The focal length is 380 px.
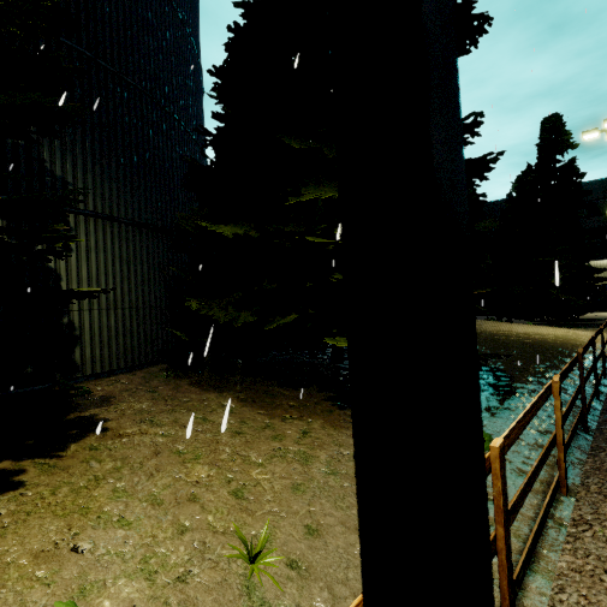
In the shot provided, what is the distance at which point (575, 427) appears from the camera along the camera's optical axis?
5.88m

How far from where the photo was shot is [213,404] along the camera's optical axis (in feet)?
21.0

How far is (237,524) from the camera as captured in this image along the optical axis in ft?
11.8

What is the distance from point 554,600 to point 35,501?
444cm

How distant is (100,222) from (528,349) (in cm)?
1284

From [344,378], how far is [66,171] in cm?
665

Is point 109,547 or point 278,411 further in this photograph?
point 278,411

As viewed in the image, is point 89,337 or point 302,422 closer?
point 302,422

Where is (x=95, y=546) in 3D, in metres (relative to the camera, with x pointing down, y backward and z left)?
(1.92, -3.08, 1.65)

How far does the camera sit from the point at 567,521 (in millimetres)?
4171

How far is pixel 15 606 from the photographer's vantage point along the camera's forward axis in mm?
2446

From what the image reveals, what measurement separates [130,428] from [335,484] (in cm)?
289

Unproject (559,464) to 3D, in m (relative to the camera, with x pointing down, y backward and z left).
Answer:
(1.94, -4.64, -3.08)

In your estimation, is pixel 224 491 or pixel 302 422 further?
pixel 302 422

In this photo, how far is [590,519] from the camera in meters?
4.06

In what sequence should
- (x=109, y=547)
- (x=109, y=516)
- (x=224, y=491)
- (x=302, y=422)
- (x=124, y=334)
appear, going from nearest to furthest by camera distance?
(x=109, y=547) → (x=109, y=516) → (x=224, y=491) → (x=302, y=422) → (x=124, y=334)

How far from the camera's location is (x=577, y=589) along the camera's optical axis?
314cm

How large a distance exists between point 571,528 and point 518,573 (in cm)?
139

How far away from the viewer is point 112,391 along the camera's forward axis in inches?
260

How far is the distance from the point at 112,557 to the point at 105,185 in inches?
264

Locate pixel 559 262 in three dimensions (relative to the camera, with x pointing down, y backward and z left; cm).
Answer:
(-271, -2531, -1692)

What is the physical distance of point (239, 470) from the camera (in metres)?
4.46

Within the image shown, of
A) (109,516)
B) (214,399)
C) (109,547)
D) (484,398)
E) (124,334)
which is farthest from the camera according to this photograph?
(124,334)
